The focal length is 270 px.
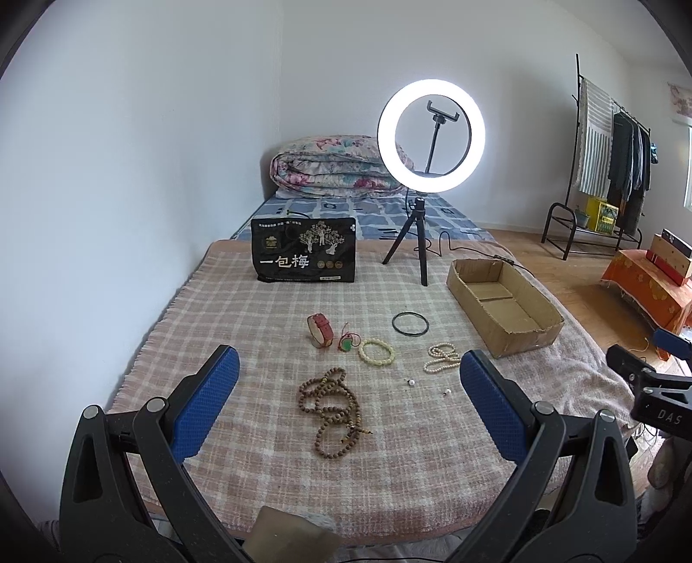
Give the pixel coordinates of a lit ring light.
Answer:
(430,136)

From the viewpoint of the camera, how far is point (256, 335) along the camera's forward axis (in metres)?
0.45

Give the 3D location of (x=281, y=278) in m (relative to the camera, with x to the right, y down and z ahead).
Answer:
(-0.152, 0.012, 0.607)

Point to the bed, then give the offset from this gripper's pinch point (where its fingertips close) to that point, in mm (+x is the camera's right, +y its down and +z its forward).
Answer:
[268, 303], offset (-161, 28, 405)

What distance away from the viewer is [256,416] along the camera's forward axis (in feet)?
1.02

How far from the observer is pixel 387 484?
234 mm

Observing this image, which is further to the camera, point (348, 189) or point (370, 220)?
point (348, 189)

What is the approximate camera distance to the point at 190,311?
1.614 ft

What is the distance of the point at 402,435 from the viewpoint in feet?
0.97

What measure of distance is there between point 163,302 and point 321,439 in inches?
17.89

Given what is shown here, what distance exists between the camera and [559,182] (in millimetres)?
1734

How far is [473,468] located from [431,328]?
28.0 centimetres

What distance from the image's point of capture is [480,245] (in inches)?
32.82

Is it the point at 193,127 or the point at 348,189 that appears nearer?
the point at 193,127

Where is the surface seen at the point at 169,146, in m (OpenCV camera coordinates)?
(-0.409, -0.293, 0.464)

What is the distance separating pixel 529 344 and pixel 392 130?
0.48 metres

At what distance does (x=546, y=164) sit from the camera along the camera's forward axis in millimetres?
1670

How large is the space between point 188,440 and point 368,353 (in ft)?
1.26

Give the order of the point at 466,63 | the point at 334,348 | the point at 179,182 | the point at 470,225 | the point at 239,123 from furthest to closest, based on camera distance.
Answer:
the point at 466,63 → the point at 470,225 → the point at 239,123 → the point at 179,182 → the point at 334,348
